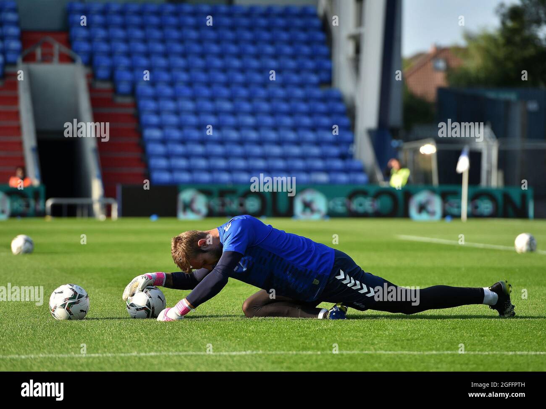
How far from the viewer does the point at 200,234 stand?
6.00 metres

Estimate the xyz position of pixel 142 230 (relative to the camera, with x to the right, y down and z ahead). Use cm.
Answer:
(-328, 67, 1948)

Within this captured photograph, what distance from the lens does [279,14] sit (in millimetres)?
37281

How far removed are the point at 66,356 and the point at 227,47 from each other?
30977 mm

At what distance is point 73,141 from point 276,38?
34.9ft

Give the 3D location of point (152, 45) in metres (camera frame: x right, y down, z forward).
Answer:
(-5.31, -7.00, 34.09)

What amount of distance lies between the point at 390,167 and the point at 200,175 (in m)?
7.16

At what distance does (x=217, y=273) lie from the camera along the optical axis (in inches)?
230

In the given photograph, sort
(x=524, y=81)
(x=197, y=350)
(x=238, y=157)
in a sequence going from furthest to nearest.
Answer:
(x=524, y=81), (x=238, y=157), (x=197, y=350)

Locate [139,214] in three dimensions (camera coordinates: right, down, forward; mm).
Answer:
(-4488, 325, 26078)

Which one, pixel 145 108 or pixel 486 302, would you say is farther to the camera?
pixel 145 108

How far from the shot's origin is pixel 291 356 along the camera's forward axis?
5.10 meters

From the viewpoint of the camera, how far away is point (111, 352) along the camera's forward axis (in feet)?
17.1

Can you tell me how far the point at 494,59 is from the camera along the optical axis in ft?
244

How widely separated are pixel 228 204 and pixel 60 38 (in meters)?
13.1

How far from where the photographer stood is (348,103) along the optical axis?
112 feet

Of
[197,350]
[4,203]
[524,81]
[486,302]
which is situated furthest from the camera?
[524,81]

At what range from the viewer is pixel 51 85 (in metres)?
30.5

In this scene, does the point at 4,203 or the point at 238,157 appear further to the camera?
the point at 238,157

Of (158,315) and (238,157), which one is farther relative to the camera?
(238,157)

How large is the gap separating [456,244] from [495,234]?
3.74 metres

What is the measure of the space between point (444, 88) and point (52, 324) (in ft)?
121

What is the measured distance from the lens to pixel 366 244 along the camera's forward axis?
15656 millimetres
